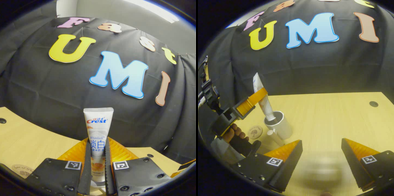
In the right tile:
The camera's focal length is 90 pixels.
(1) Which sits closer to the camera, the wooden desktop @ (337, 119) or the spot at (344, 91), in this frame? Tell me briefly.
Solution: The wooden desktop @ (337, 119) is nearer the lens.
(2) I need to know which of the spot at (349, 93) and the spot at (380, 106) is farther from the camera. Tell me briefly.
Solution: The spot at (349, 93), I'd say.
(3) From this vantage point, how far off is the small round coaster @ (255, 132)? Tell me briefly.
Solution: About 35.0 cm.
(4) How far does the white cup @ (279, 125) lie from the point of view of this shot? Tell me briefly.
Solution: I'd estimate 26.7 cm.
